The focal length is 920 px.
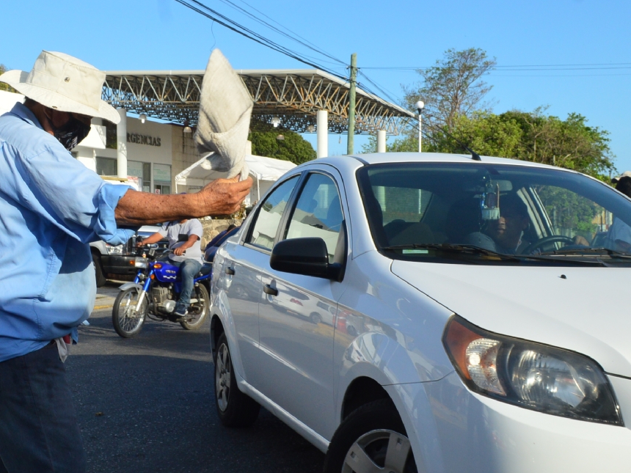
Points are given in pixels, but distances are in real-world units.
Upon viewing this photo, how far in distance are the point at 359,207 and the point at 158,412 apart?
2791mm

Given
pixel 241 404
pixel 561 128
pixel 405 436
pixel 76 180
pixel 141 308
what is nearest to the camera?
pixel 76 180

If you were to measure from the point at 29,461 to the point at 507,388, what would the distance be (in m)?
1.48

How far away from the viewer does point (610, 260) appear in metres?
3.87

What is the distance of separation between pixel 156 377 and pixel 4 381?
4.95m

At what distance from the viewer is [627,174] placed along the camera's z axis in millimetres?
9781

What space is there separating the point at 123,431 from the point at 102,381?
1735 millimetres

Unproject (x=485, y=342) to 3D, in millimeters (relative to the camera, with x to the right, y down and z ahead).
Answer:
(540, 337, 2945)

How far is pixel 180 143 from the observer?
49.5 meters

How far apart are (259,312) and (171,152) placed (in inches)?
1756

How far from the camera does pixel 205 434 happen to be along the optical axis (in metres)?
5.61

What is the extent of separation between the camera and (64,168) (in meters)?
2.62

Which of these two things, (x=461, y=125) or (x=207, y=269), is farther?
(x=461, y=125)

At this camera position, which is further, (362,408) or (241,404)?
(241,404)

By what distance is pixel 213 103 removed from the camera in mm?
20266

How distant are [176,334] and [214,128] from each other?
34.4ft

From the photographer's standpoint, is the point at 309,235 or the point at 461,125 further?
the point at 461,125

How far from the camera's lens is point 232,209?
8.92 ft

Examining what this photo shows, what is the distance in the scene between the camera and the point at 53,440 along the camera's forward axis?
273 centimetres

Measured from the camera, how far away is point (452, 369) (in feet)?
9.69

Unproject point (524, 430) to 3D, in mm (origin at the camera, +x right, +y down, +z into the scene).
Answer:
(625, 584, 2768)

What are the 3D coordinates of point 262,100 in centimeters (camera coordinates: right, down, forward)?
(-251, -639, 4316)

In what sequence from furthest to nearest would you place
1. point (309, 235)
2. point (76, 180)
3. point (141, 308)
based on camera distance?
point (141, 308) → point (309, 235) → point (76, 180)
